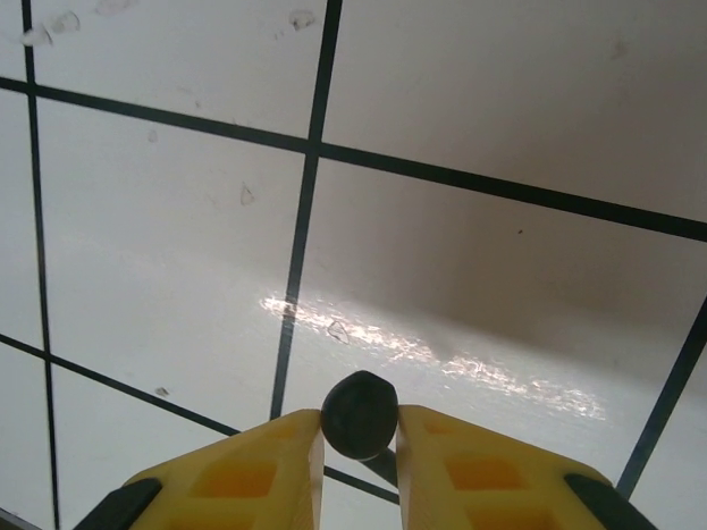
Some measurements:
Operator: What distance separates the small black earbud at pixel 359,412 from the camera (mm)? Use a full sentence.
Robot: From the lens, the small black earbud at pixel 359,412 is about 90 mm away.
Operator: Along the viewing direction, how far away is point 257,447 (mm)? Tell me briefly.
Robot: The range from the camera to point 257,447 is 72 mm.
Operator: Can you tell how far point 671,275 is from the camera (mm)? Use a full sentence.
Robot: From where the picture was taken, point 671,275 is about 100 mm away.
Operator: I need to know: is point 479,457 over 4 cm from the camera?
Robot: Yep.
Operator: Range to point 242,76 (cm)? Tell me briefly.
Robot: The depth of point 242,76 is 11.9 cm.
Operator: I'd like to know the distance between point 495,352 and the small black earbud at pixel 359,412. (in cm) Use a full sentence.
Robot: In the real scene, point 495,352 and the small black earbud at pixel 359,412 are separated by 4.6 cm, point to point.
